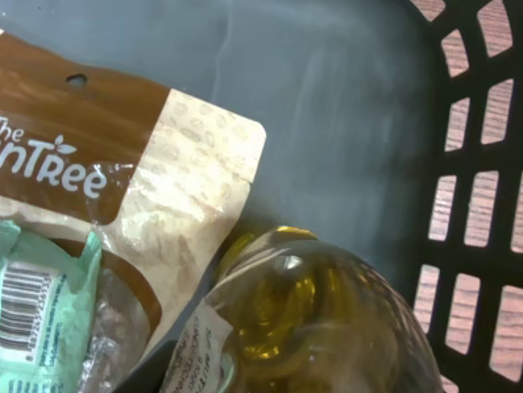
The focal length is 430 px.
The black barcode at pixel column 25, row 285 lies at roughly 13.0 cm from the camera.
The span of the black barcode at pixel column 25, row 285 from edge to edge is 1.2 cm.
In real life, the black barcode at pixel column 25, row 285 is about 2.4 cm long.
